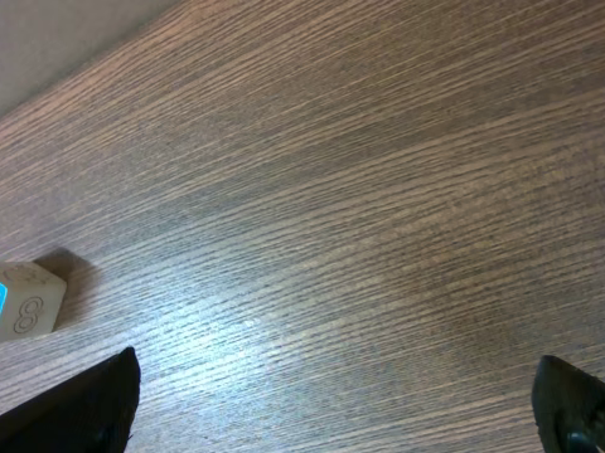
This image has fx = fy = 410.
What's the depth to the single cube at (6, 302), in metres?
0.189 metres from the camera.

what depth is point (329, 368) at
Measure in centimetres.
16.6 centimetres or so.

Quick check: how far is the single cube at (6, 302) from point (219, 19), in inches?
About 6.2 inches apart.

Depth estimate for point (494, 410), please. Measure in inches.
Approximately 5.6 inches.

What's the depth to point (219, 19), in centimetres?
Estimated at 19.3 centimetres.

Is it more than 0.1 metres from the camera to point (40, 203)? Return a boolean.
True

